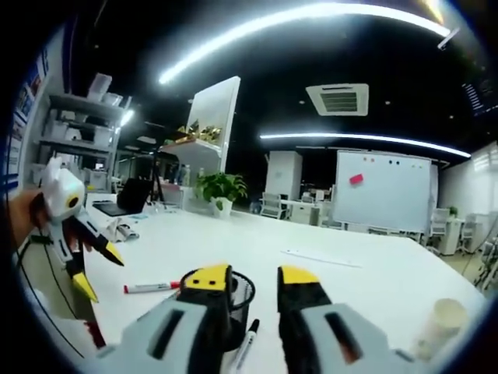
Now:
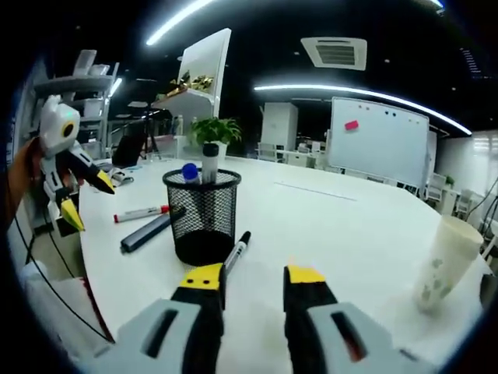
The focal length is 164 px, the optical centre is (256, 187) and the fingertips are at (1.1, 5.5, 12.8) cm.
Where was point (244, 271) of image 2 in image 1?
[256, 356]
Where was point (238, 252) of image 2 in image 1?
[249, 342]
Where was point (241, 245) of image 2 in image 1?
[252, 334]
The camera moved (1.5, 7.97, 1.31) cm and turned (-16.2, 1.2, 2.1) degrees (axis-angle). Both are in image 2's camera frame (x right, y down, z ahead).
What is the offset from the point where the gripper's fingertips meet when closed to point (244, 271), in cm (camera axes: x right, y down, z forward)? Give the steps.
Same point in image 1: (256, 356)
Lens distortion: too large to triangulate
Depth ≈ 16.5 cm
Right of the camera ≈ -1.3 cm
Down from the camera ≈ 9.4 cm
Offset = (right, down, depth) - fingertips = (-1.3, 9.4, 16.5) - (1.1, 5.5, 12.8) = (-2.4, 3.9, 3.7) cm
Between the fingers? no
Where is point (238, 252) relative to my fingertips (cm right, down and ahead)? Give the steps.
Same point in image 1: (249, 342)
Lens distortion: too large to triangulate
Depth ≈ 18.1 cm
Right of the camera ≈ -2.1 cm
Down from the camera ≈ 7.6 cm
Offset = (right, down, depth) - fingertips = (-2.1, 7.6, 18.1) - (1.1, 5.5, 12.8) = (-3.2, 2.1, 5.3) cm
Between the fingers? no
